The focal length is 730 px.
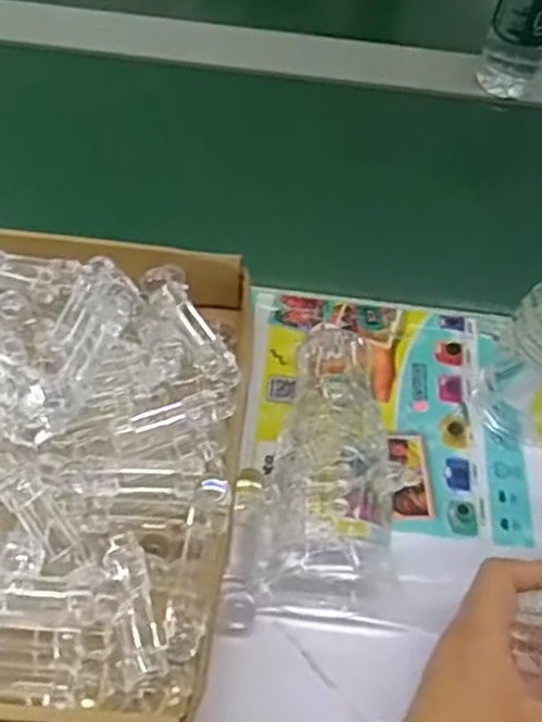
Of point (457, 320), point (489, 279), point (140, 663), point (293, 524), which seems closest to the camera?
point (140, 663)

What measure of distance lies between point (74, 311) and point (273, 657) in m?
0.256

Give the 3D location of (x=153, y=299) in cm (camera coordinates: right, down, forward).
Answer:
(-8.0, -4.2, 49.7)

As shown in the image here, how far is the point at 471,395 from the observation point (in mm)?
541

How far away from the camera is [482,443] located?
0.524 meters

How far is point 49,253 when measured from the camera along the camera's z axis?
0.533 metres

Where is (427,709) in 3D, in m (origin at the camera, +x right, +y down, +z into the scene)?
(0.072, 0.160, 0.348)

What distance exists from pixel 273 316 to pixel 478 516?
208mm

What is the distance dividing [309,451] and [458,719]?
0.174 m

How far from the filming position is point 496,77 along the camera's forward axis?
0.762 meters

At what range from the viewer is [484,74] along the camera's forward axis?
768 mm

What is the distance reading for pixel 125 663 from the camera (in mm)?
402

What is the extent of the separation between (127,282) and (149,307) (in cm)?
4.1

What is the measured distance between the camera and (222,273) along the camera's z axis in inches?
21.02

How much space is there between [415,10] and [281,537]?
108.9 cm

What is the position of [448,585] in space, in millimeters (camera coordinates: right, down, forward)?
(108, 136, 454)

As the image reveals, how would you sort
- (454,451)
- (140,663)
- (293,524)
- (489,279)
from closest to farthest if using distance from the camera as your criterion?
(140,663) → (293,524) → (454,451) → (489,279)

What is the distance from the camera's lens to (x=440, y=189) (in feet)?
2.685

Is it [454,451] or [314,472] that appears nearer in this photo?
[314,472]

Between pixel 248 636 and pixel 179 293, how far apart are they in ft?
0.728

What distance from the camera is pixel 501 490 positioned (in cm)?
50.5

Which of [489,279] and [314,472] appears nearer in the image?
[314,472]
